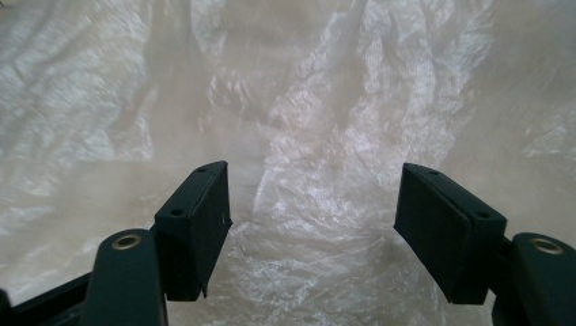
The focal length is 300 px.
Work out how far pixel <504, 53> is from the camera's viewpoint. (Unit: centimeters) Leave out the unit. 16.9
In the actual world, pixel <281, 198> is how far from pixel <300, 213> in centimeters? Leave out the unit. 1.0
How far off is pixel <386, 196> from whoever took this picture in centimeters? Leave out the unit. 12.8
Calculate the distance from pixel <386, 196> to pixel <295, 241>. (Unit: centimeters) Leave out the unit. 4.4
